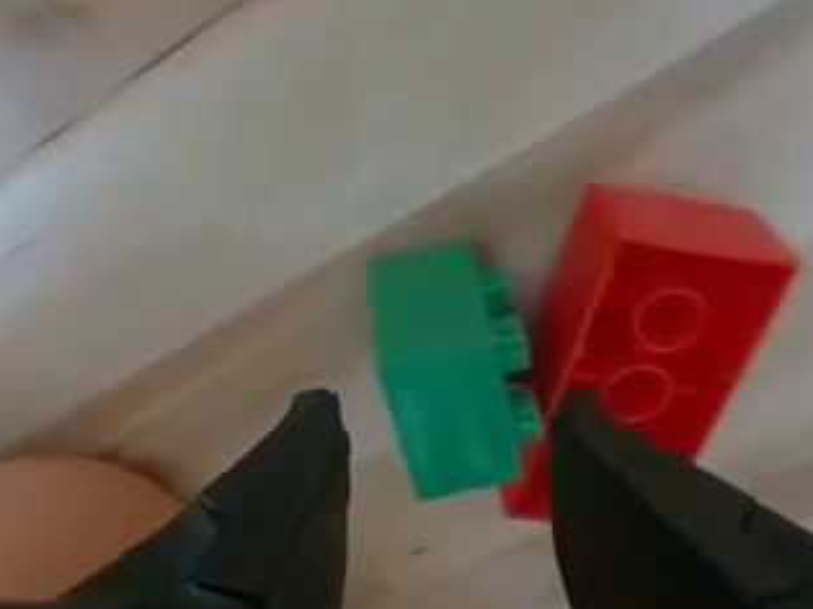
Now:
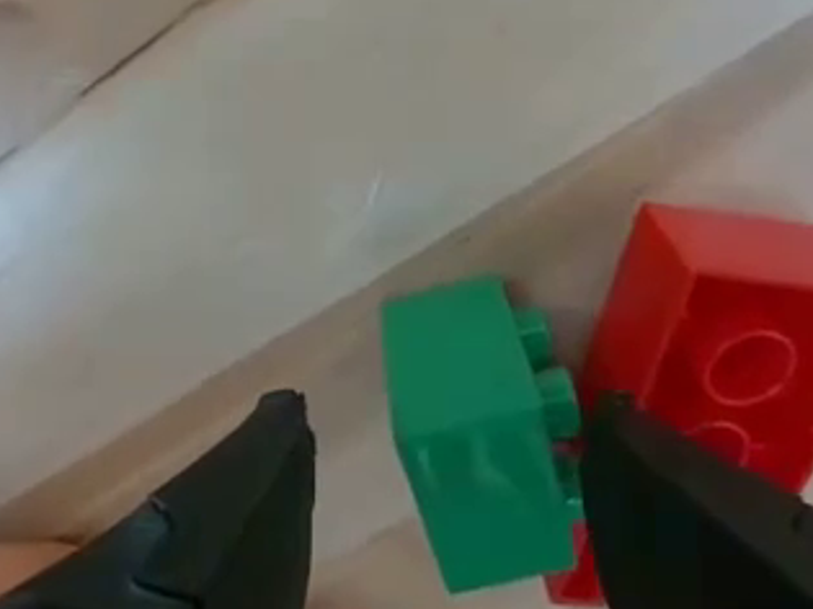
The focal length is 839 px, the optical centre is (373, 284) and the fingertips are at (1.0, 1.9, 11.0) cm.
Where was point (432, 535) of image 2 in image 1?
[408, 459]
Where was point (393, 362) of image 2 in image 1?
[379, 313]
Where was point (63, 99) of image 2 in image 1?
[113, 84]
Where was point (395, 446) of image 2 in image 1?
[381, 383]
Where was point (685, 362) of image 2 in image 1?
[614, 313]
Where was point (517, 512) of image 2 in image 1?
[478, 437]
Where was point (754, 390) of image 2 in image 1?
[673, 339]
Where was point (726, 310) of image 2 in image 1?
[648, 271]
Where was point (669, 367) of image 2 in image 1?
[601, 316]
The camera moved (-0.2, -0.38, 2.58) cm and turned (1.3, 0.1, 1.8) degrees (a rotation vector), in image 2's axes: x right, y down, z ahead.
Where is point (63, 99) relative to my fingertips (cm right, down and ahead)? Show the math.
In image 1: (113, 84)
Lens distortion: small
Corrected for the turn = (113, 84) rotated by (-1.3, -0.1, -1.8) degrees = (107, 112)
Parallax in x = 107 - 63 = 44 px
Pixels from centre = 107 - 373 = -266 px
Depth = (focal length × move right - pixels from centre × move ahead) / parallax = (839 × (-0.2) - (-266) × 2.58) / 44 = (-167.8 - (-686.28)) / 44 = 518.48 / 44 = 11.8 cm
Right of the camera = (x - centre x) × depth / focal length = (63 - 373) × 11.8 / 839 = -4.4 cm
Down from the camera = (y - centre y) × depth / focal length = (99 - 284) × 11.8 / 839 = -2.6 cm
From the fingertips = (right, down, depth) - fingertips = (-4.4, -2.6, 11.8) - (1.0, 1.9, 11.0) = (-5.4, -4.5, 0.8) cm
Between the fingers? no
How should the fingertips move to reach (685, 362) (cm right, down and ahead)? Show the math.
In image 1: (614, 313)
Lens distortion: small
Corrected for the turn = (614, 313) rotated by (-1.3, -0.1, -1.8) degrees = (614, 324)
Parallax in x = 614 - 685 = -71 px
Pixels from centre = 614 - 373 = 241 px
Depth = (focal length × move right - pixels from centre × move ahead) / parallax = (839 × (-0.2) - 241 × 2.58) / (-71) = (-167.8 - 621.78) / (-71) = -789.58 / (-71) = 11.1 cm
Right of the camera = (x - centre x) × depth / focal length = (685 - 373) × 11.1 / 839 = 4.1 cm
Down from the camera = (y - centre y) × depth / focal length = (362 - 284) × 11.1 / 839 = 1.0 cm
From the fingertips = (right, down, depth) - fingertips = (4.1, 1.0, 11.1) - (1.0, 1.9, 11.0) = (3.1, -0.9, 0.1) cm
Between the fingers? maybe
